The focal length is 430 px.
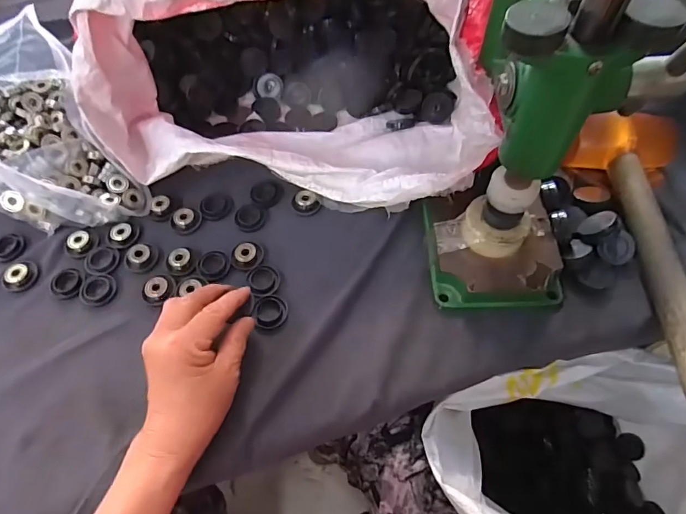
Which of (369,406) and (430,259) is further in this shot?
(430,259)

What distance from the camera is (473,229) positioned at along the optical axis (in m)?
0.39

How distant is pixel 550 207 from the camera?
1.403ft

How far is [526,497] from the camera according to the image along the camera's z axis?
1.936ft

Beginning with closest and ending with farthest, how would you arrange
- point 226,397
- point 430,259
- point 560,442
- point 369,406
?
point 226,397
point 369,406
point 430,259
point 560,442

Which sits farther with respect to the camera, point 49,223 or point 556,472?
point 556,472

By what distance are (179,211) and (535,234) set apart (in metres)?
0.36

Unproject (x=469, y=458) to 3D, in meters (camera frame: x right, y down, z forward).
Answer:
(0.121, 0.194, 0.422)

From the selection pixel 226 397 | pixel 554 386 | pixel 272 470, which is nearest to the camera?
pixel 226 397

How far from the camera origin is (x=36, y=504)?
0.34m

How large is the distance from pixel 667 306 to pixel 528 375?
0.684 feet

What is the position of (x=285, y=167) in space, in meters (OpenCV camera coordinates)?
(-0.059, -0.092, 0.443)

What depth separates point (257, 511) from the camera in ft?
2.48

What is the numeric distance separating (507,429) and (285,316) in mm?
416

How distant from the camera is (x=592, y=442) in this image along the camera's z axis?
602 millimetres

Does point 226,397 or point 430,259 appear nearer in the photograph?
point 226,397

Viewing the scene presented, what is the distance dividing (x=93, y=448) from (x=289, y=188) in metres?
0.31

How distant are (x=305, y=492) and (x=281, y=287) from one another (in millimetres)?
523

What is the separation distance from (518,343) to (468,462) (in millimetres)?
124

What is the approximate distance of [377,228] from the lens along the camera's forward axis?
44.4cm

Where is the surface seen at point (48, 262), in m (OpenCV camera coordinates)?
(-0.307, 0.006, 0.444)

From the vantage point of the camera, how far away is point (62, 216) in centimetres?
45.4

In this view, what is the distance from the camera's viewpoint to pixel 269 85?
0.55 metres
